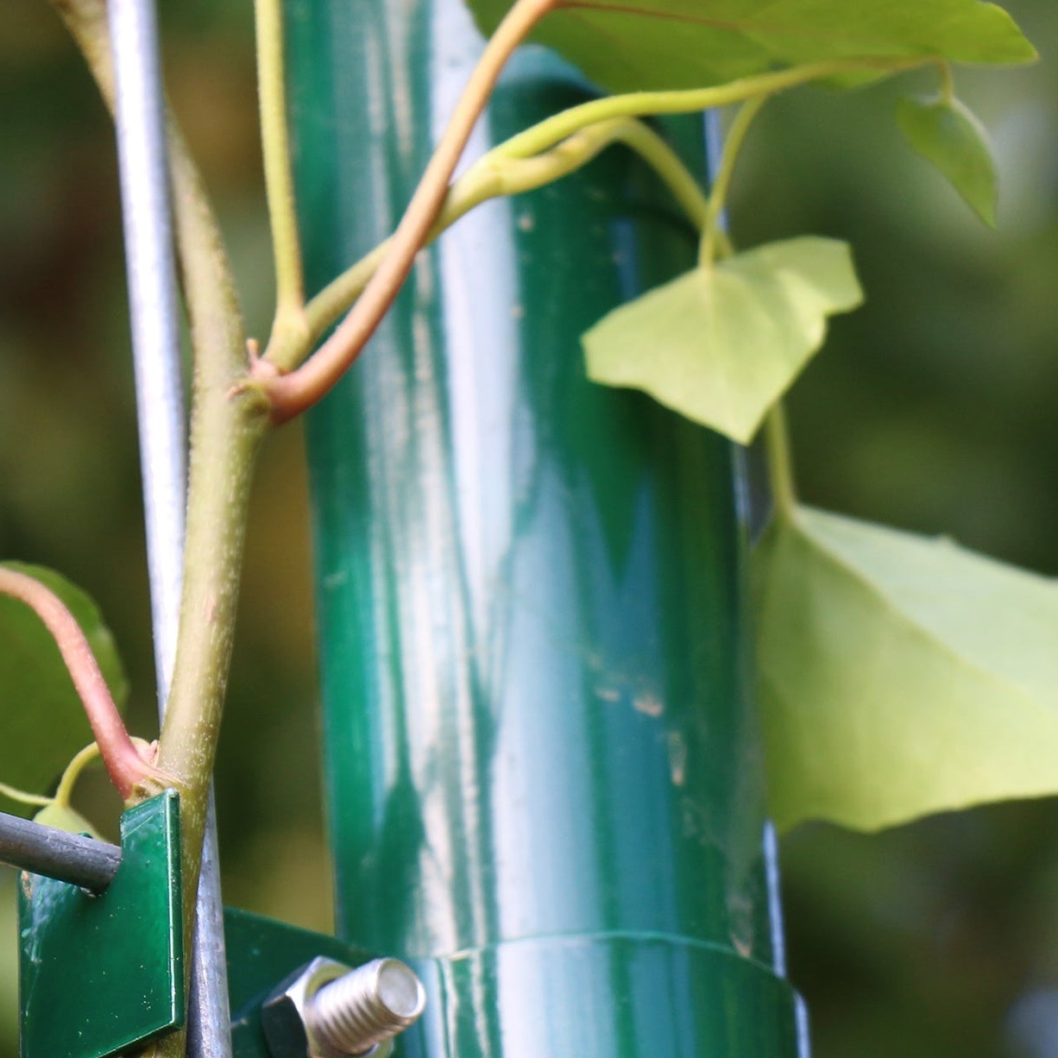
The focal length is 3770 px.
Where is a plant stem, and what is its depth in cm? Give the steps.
Position in the image: (690, 98)
Opposite edges: (492, 151), (933, 59)
Size in pixels = sqrt((933 - 492)^2 + (151 - 59)^2) = 450 px
Real size: about 4.5 cm
Depth = focal length * real size / size in pixels = 3770 * 4.5 / 450 = 37.7 cm
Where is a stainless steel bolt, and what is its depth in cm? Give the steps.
Position in the image: (339, 1021)
Opposite edges: (273, 1057), (420, 979)
Size in pixels = sqrt((420 - 273)^2 + (1057 - 979)^2) = 166 px
Real size: about 1.6 cm
Depth = focal length * real size / size in pixels = 3770 * 1.6 / 166 = 36.3 cm
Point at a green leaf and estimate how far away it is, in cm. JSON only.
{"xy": [935, 676], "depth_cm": 42.7}
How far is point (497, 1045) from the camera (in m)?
0.37
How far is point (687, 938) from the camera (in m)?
0.38
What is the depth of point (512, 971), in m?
0.37
